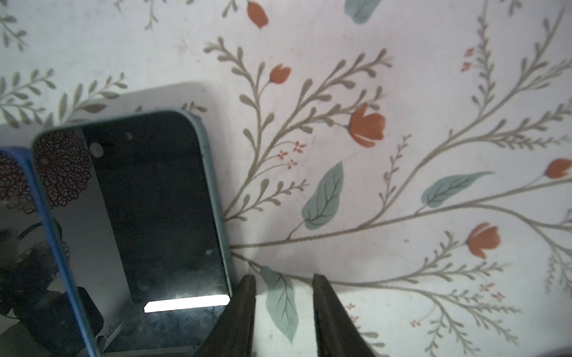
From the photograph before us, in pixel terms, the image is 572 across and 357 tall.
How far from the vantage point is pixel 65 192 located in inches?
3.28

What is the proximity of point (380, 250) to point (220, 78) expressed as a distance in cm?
10.3

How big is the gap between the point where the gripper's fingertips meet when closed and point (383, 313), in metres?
0.052

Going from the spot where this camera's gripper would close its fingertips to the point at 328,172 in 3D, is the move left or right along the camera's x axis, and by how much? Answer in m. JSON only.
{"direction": "right", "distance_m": 0.021}

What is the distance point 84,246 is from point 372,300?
5.28 inches

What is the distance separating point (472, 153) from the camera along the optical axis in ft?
0.286

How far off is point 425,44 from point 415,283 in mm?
100

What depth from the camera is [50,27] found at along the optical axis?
0.272 ft

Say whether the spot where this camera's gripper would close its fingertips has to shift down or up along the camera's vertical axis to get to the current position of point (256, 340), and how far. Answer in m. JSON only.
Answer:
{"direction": "down", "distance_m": 0.030}

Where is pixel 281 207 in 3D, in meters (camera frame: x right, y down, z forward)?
(-0.001, 0.015, 0.092)

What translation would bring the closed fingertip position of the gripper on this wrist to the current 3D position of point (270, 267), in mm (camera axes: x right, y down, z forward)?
(-5, -8, 2)

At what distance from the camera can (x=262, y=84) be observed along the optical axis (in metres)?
0.085

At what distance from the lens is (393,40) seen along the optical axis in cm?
8.2

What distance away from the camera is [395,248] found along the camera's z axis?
94 millimetres

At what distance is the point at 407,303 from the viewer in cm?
9.8

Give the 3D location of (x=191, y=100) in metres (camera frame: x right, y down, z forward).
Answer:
(-0.040, -0.029, 0.086)

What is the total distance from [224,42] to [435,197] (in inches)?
4.39

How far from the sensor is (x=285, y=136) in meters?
0.088

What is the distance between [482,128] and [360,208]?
0.061 m

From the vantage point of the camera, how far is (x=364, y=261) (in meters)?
0.095

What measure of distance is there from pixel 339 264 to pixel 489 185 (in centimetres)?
7.5

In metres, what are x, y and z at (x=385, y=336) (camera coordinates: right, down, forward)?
(0.051, 0.077, 0.101)
